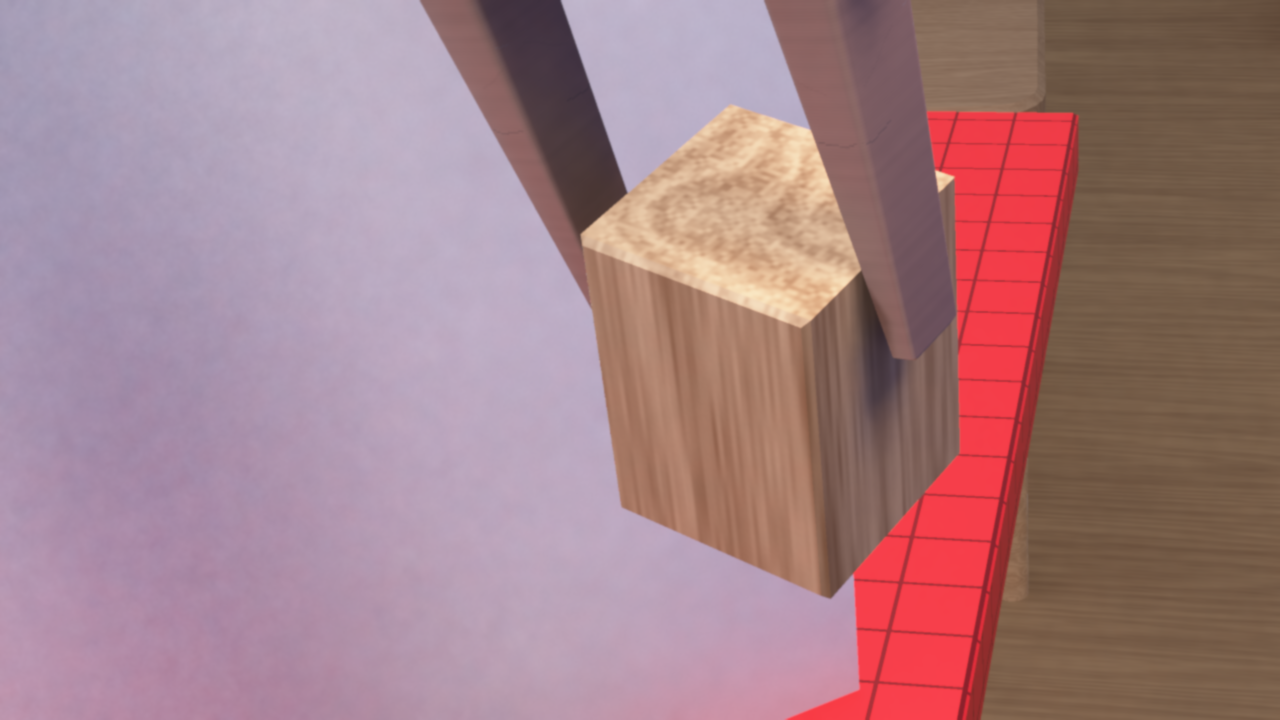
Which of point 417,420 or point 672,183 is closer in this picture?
point 672,183

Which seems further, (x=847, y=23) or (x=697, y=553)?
(x=697, y=553)

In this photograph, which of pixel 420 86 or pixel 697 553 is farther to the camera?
pixel 697 553

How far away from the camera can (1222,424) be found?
223.0cm

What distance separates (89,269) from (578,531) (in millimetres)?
149

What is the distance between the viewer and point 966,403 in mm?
787

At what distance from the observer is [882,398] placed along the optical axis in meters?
0.38

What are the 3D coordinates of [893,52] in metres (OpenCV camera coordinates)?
(0.037, -0.045, 0.341)

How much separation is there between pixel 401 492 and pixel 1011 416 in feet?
0.94

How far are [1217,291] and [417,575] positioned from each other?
2013mm

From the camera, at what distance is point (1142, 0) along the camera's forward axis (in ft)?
10.58

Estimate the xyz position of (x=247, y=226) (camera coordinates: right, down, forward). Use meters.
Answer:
(-0.086, -0.029, 0.510)

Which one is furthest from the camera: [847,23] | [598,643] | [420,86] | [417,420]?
[598,643]

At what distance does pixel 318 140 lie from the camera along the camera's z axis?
1.673 ft

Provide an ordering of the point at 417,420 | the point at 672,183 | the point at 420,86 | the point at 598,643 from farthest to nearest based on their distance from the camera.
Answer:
the point at 598,643 > the point at 417,420 > the point at 420,86 > the point at 672,183

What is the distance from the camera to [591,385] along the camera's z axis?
1.870 feet

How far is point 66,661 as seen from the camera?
53.2 cm

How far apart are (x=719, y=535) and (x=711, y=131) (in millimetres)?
68

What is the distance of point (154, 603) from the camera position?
53.7cm

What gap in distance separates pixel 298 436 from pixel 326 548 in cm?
3.2

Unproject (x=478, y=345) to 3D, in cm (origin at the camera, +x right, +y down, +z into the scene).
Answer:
(-3.8, -0.3, 55.0)

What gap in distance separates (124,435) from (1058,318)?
2.00 metres

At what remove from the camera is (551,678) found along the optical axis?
0.60m
